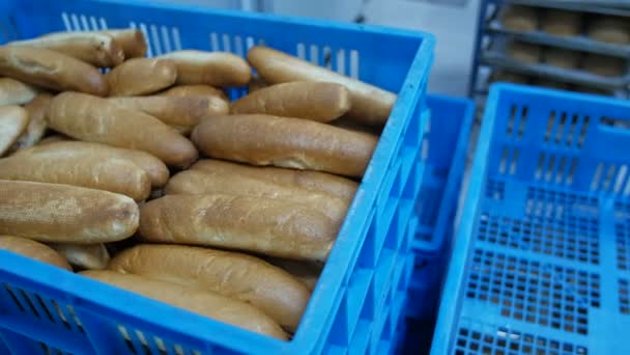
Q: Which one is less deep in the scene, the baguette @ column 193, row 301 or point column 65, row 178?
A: baguette @ column 193, row 301
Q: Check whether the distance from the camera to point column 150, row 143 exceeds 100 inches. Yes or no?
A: No.
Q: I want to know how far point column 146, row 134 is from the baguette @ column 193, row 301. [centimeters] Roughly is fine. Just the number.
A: 30
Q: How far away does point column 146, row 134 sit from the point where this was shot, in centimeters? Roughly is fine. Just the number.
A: 103
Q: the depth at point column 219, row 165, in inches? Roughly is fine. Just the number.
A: 41
